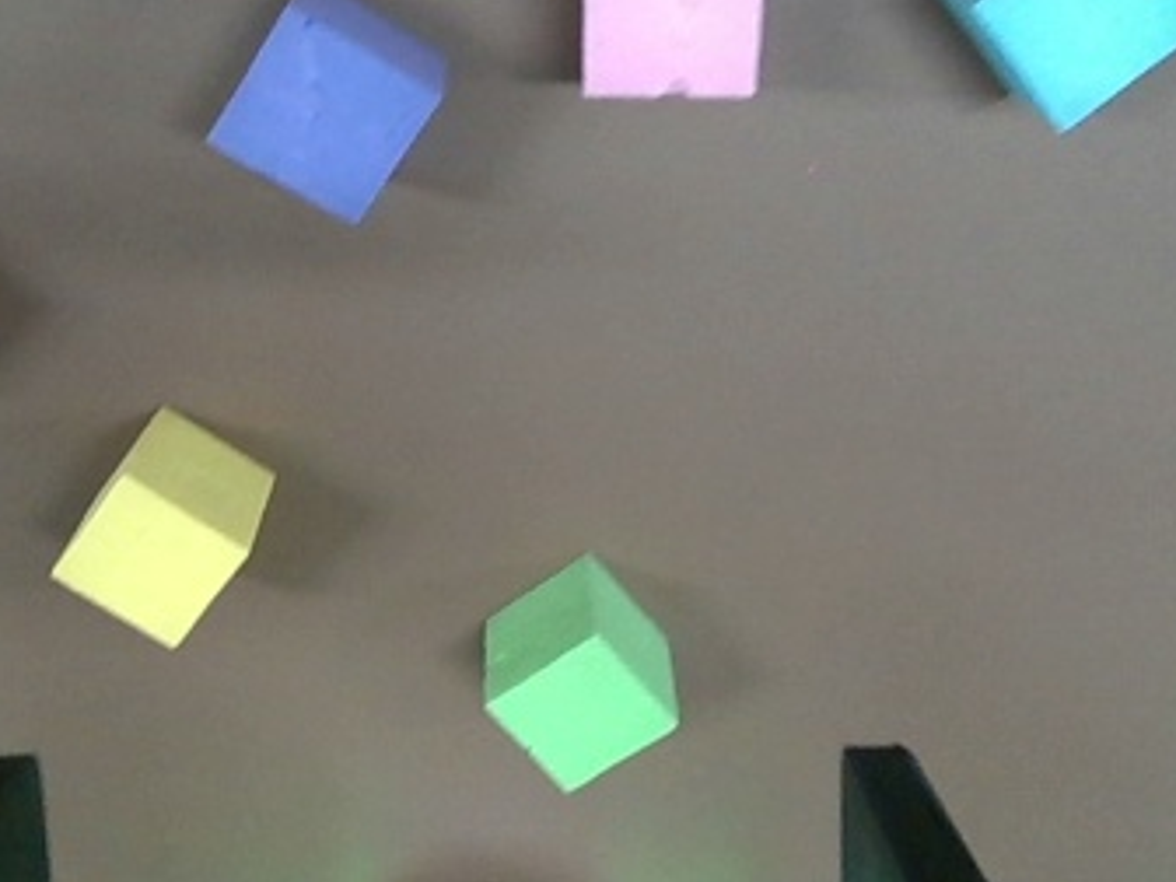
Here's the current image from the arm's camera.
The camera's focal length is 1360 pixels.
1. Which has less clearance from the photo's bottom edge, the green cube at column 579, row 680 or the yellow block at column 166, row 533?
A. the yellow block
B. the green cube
B
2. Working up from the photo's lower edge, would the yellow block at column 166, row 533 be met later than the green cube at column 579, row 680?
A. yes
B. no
A
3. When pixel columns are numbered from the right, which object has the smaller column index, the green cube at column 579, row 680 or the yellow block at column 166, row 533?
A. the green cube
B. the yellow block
A
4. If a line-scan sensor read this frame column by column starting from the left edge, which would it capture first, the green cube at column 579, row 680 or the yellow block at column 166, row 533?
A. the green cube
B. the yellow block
B
